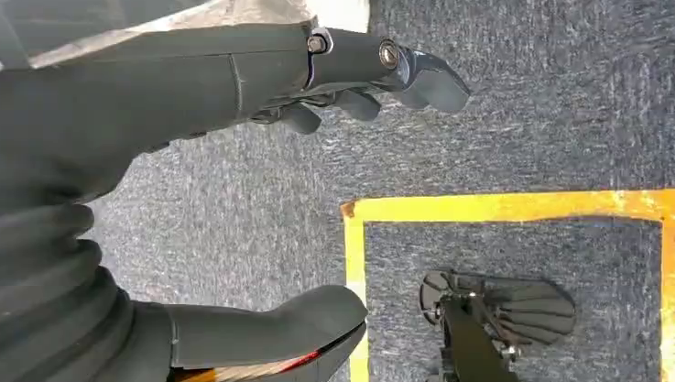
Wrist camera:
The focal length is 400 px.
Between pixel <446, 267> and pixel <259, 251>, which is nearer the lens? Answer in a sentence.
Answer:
Between pixel <259, 251> and pixel <446, 267>, the one that comes first in depth is pixel <446, 267>.
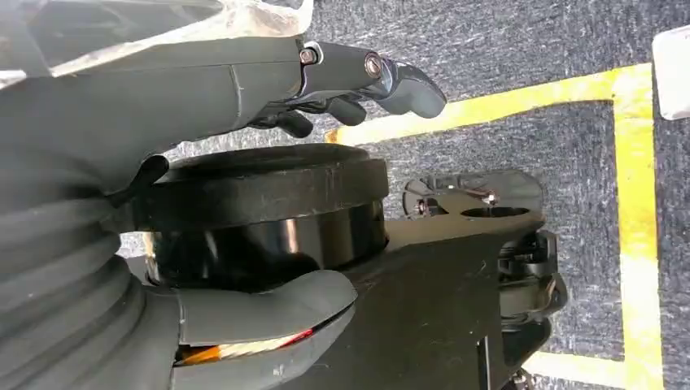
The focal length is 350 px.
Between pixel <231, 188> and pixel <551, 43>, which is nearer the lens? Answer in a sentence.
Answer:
Between pixel <551, 43> and pixel <231, 188>, the one that comes first in depth is pixel <231, 188>.
